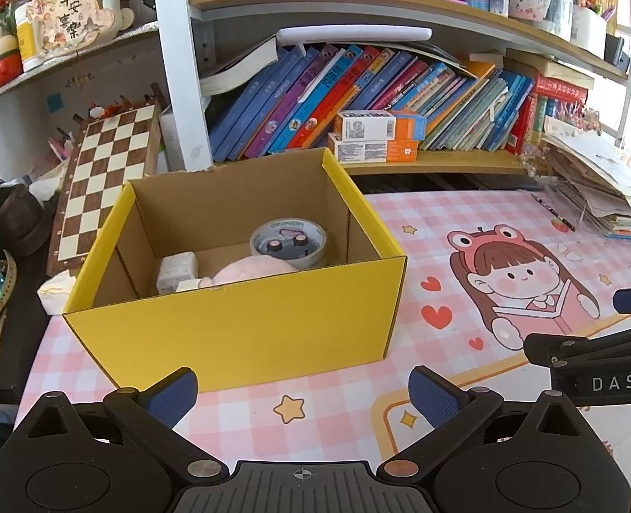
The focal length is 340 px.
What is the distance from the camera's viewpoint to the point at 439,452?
6.1 centimetres

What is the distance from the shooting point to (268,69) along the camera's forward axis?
0.474 m

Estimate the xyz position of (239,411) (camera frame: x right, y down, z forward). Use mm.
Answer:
(-63, 126, 249)

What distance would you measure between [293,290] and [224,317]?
1.93 inches

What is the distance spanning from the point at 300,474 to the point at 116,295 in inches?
11.00

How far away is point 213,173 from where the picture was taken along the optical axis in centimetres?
36.3

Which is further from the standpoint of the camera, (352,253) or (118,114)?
(118,114)

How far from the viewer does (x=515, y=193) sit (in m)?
0.564

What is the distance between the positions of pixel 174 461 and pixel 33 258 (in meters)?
0.471

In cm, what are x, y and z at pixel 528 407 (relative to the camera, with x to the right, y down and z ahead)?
(6.4, 4.2, 7.7)

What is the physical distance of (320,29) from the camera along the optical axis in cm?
36.0

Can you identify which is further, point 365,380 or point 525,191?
point 525,191

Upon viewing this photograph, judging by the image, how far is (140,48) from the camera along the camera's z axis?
54.9 centimetres

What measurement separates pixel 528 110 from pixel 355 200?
559 millimetres

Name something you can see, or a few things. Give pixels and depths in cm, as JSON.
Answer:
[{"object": "pink checked mat", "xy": [330, 406], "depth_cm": 25.3}, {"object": "yellow cardboard box", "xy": [240, 325], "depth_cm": 22.0}, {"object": "chessboard", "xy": [105, 177], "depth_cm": 39.6}, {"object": "tape roll", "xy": [288, 243], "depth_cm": 36.0}, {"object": "small white box", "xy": [176, 271], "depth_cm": 34.0}]

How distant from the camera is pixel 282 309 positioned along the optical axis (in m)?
0.219

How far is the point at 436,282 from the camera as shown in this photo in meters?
0.369

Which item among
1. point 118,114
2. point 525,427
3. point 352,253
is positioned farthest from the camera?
point 118,114
